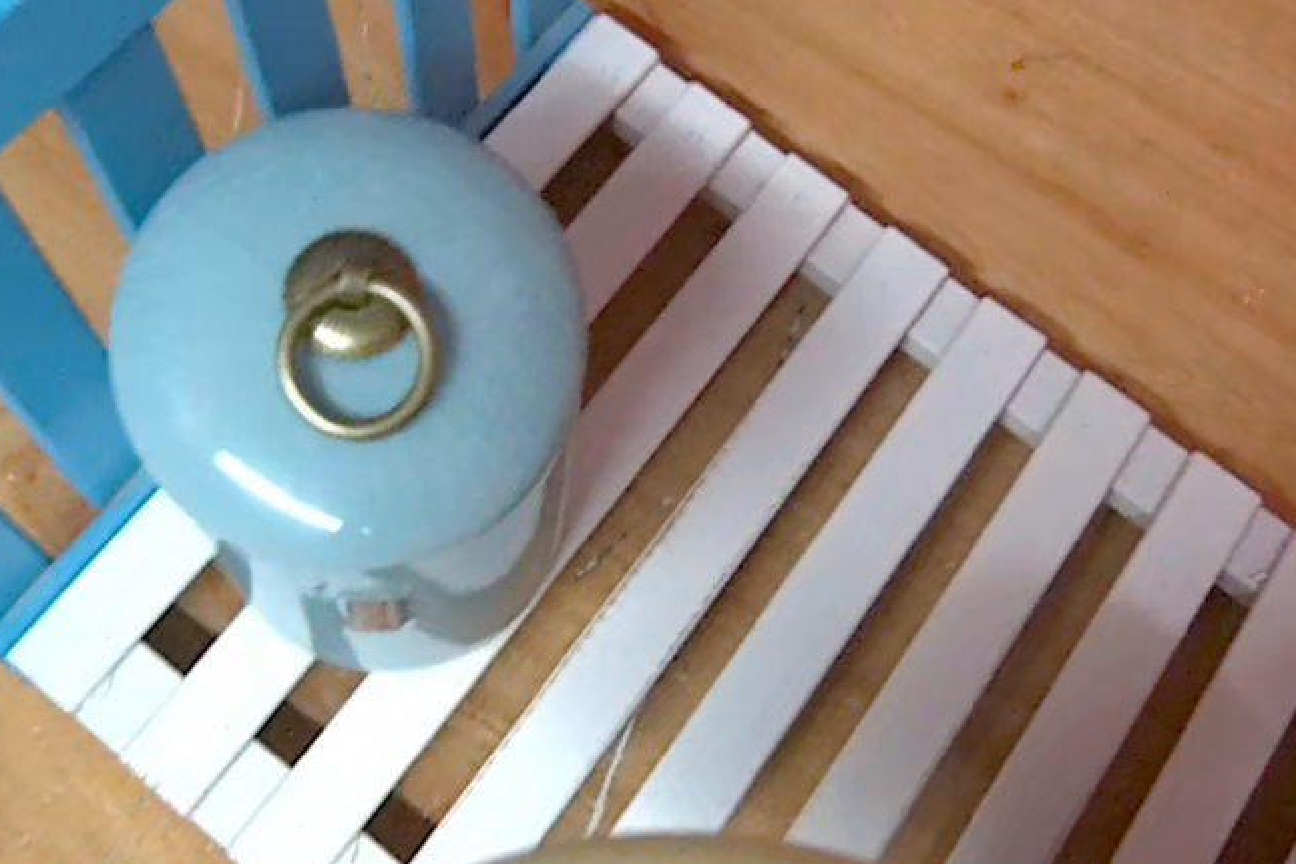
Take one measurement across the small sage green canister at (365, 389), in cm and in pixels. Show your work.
Physical size ≈ 7.6 cm
Endpoints: (112, 349), (572, 423)
Size in the image = √((572 - 112)² + (423 - 349)²) = 466 px
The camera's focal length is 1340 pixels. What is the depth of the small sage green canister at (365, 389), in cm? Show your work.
Depth = focal length × physical size / size in the image = 1340 × 7.6 / 466 = 21.9 cm
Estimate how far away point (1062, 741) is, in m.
0.31
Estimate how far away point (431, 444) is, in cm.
22.0
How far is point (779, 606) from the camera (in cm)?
31.6
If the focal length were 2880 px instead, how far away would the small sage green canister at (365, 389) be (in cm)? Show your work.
Depth = focal length × physical size / size in the image = 2880 × 7.6 / 466 = 47.0 cm
